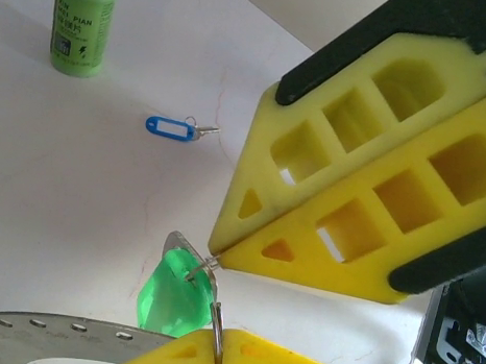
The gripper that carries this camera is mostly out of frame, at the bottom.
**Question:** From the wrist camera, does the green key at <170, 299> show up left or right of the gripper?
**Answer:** The answer is left.

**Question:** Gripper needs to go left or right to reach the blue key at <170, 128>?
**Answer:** Left, that's it.

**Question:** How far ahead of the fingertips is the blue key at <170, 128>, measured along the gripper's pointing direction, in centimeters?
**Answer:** 32.4 centimeters or so.

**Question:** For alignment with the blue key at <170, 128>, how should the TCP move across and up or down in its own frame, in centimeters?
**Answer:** It's 4.6 centimeters to the left and 4.0 centimeters down in the gripper's frame.

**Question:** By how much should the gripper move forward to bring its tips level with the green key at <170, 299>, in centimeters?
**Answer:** That'd be 3.0 centimeters.

